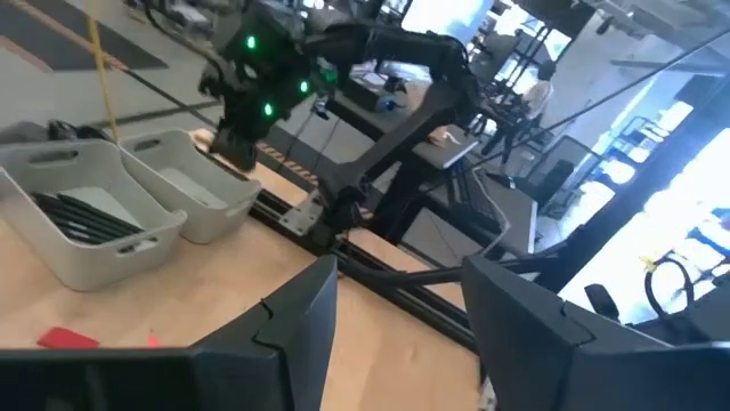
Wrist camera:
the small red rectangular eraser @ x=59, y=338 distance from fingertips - 43.9 centimeters.
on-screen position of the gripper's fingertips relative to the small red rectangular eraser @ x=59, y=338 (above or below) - Above.
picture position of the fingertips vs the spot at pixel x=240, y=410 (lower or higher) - Higher.
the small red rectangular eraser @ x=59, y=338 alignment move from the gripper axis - 32.9 centimeters left, then 19.9 centimeters down.
